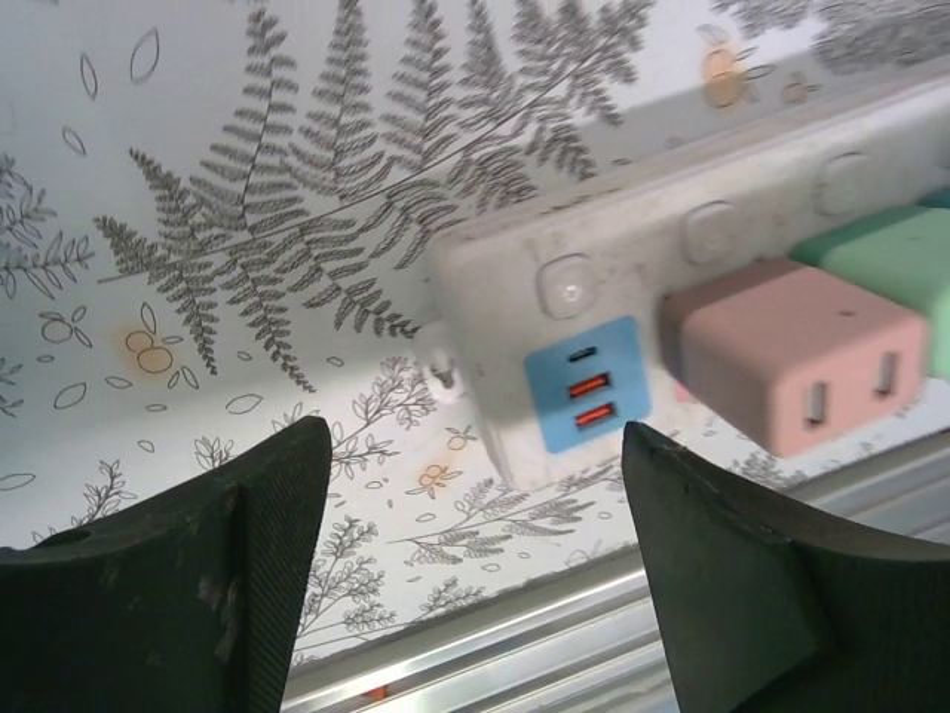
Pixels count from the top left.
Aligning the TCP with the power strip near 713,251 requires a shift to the right.
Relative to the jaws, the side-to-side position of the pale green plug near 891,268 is 97 mm to the right.
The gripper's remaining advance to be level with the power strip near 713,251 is 41 mm.
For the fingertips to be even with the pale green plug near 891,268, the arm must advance 22 mm.
